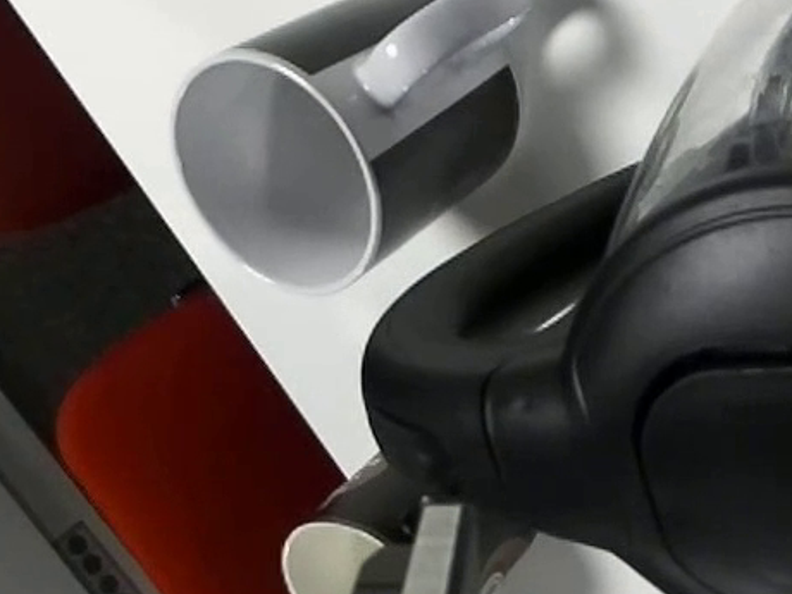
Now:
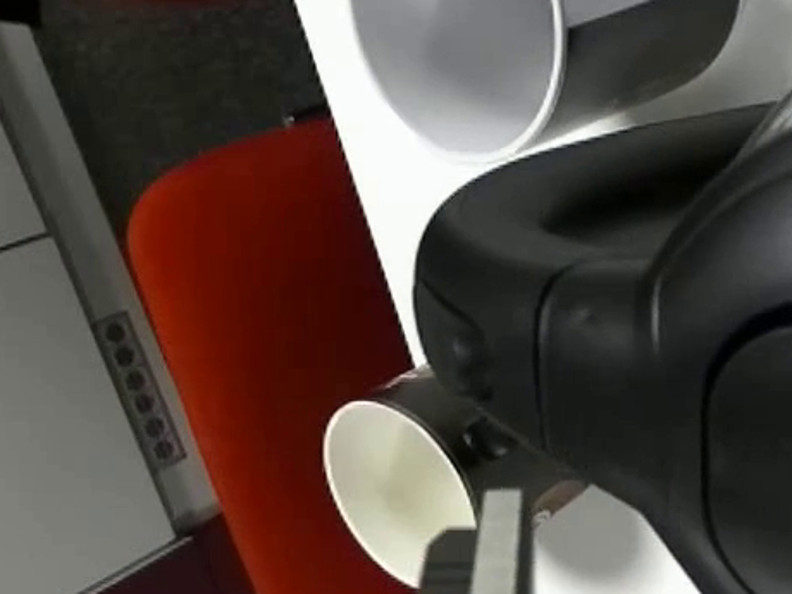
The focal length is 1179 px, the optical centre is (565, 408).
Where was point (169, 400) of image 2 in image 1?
[144, 589]
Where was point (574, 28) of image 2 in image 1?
[375, 159]
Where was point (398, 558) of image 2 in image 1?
out of view
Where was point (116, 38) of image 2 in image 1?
[1, 267]
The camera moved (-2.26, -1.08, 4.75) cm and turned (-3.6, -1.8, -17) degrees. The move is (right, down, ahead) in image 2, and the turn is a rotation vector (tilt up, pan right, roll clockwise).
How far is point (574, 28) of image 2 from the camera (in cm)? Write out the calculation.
In image 1: (375, 159)
Lens distortion: small
With the camera's turn undone = (375, 159) rotated by (3.6, 1.8, 17) degrees = (502, 42)
Parallax in x = 502 − 574 = -72 px
Pixels from centre = 502 − 565 = -63 px
Depth = (focal length × move right − pixels from centre × move ahead) ÷ parallax = (1179 × (-2.26) − (-63) × 4.75) ÷ (-72) = (-2664.54 − (-299.25)) ÷ (-72) = -2365.29 ÷ (-72) = 32.9 cm
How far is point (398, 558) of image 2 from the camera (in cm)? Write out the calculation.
In image 1: out of view, so can't triangulate
Depth by eye ≈ 51.6 cm
